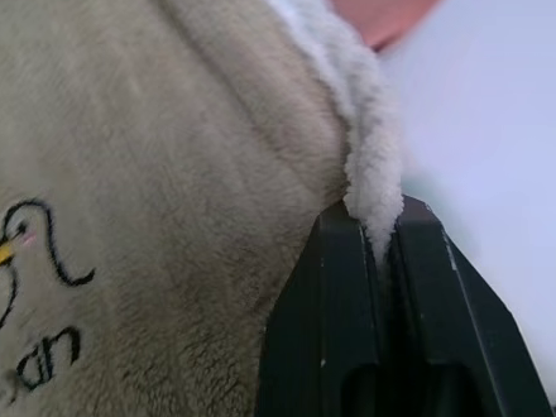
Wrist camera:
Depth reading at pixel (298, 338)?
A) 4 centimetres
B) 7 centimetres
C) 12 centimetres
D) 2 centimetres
B)
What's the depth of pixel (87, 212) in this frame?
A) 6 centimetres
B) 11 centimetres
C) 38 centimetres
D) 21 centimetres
B)
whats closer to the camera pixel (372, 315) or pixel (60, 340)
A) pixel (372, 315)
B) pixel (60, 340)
A)
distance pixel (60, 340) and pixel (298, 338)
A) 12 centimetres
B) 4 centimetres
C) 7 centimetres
C)
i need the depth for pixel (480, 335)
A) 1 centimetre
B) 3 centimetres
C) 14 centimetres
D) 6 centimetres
D)
